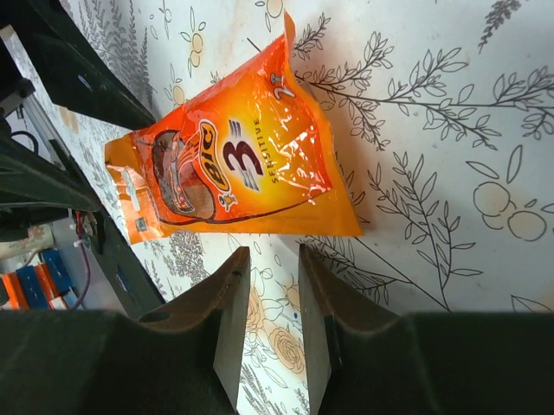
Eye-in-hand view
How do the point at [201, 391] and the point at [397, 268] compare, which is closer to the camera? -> the point at [201, 391]
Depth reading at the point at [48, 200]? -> 182 millimeters
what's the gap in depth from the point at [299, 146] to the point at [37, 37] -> 73 millimeters
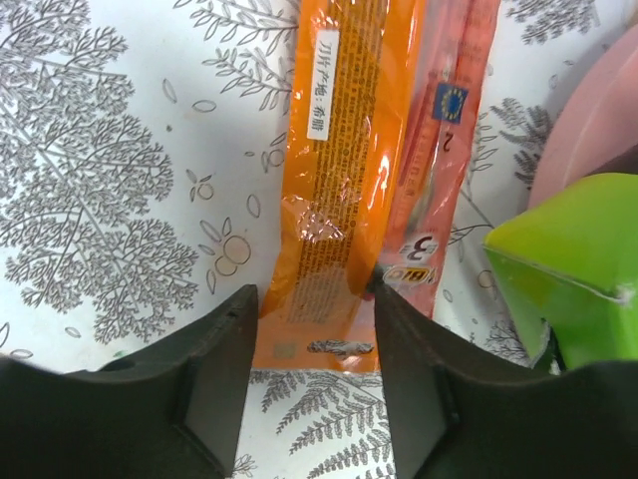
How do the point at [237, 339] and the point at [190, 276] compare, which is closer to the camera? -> the point at [237, 339]
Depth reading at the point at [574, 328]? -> 102 millimeters
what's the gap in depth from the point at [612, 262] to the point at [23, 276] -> 47 millimeters
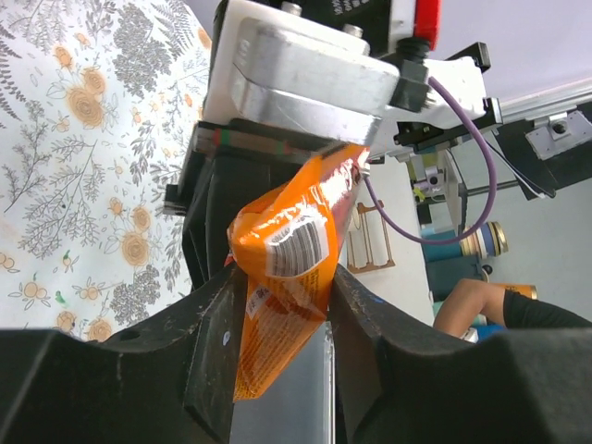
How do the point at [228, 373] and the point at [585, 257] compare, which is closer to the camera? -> the point at [228, 373]
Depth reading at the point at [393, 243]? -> 2636 millimeters
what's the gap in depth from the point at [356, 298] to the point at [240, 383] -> 46 millimeters
